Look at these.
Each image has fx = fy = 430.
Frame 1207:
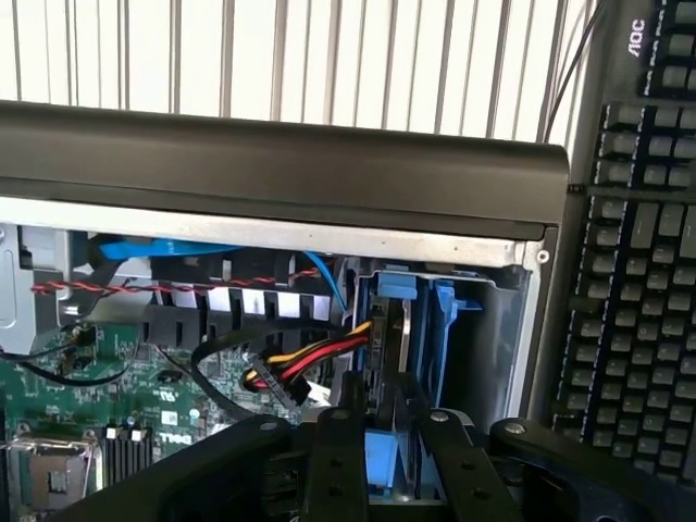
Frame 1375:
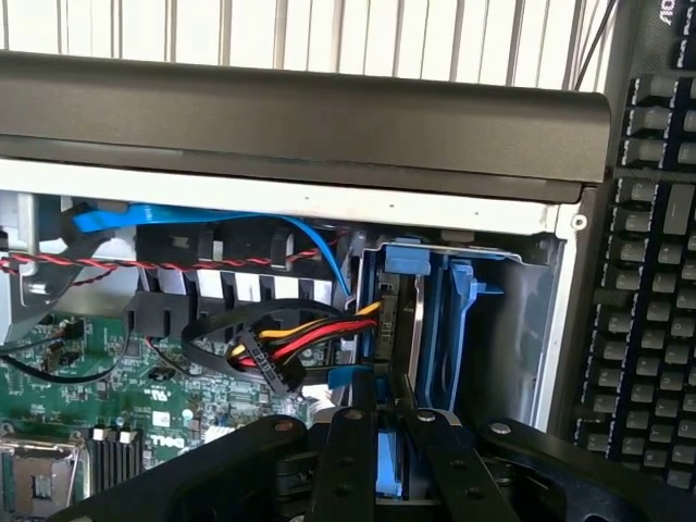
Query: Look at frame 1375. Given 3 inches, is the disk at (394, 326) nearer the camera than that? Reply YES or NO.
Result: NO
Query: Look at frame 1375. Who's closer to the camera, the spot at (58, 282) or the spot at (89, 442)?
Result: the spot at (58, 282)
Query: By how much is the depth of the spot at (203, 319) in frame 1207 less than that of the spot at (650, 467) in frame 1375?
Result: 1.6 inches
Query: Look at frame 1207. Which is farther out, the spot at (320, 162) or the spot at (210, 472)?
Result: the spot at (320, 162)
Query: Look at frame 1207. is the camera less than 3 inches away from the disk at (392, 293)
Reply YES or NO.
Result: NO
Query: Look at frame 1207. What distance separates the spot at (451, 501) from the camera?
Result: 2.9 inches
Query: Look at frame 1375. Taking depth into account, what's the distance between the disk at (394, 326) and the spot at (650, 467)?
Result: 10.3 inches
